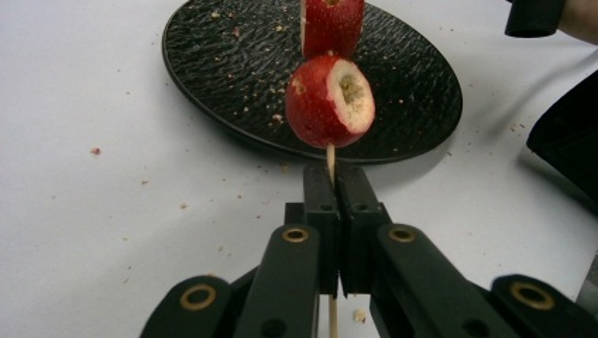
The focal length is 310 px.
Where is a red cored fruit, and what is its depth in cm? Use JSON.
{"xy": [330, 107], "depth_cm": 8.6}
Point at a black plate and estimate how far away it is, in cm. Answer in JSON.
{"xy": [232, 48], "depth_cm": 21.6}
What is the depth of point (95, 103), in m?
0.176
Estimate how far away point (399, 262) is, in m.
0.062
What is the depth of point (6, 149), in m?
0.148
